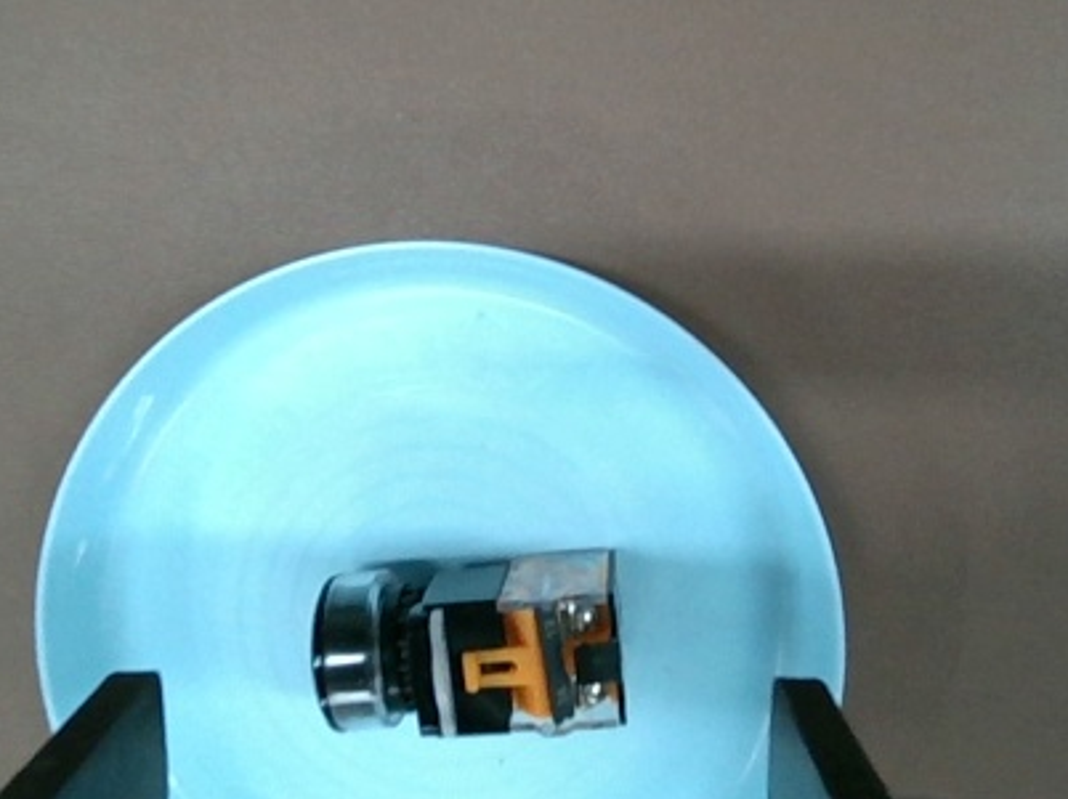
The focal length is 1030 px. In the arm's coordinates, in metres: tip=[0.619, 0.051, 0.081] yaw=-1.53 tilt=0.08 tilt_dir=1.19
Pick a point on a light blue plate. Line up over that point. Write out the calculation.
Light blue plate: at (447, 388)
Going straight down, the gripper lands at: (501, 625)
Offset right in the image ≈ -0.014 m
Offset up in the image ≈ 0.048 m
Image right, in the arm's axes = (cos(yaw), sin(yaw)) = (cos(-1.53), sin(-1.53)) = (0.041, -0.999)
Image up, in the arm's axes = (-sin(yaw), cos(yaw)) = (0.999, 0.041)
Move = offset right * image right + offset up * image up = -0.014 * (0.041, -0.999) + 0.048 * (0.999, 0.041) = (0.047, 0.016) m
Target = tip + move = (0.619, 0.051) + (0.047, 0.016) = (0.666, 0.067) m
Distance to move = sqrt(0.047^2 + 0.016^2) = 0.050 m
Already lined up (within 0.02 m)? 0.050 >= 0.02, so no
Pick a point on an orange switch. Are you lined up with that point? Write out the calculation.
Orange switch: at (474, 662)
Going straight down, the gripper lands at: (501, 625)
Offset right in the image ≈ -0.006 m
Offset up in the image ≈ -0.008 m
Image right, in the arm's axes = (cos(yaw), sin(yaw)) = (cos(-1.53), sin(-1.53)) = (0.041, -0.999)
Image up, in the arm's axes = (-sin(yaw), cos(yaw)) = (0.999, 0.041)
Move = offset right * image right + offset up * image up = -0.006 * (0.041, -0.999) + (-0.008) * (0.999, 0.041) = (-0.008, 0.006) m
Target = tip + move = (0.619, 0.051) + (-0.008, 0.006) = (0.611, 0.057) m
Distance to move = sqrt((-0.008)^2 + 0.006^2) = 0.010 m
Lined up (within 0.02 m)? 0.010 < 0.02, so yes
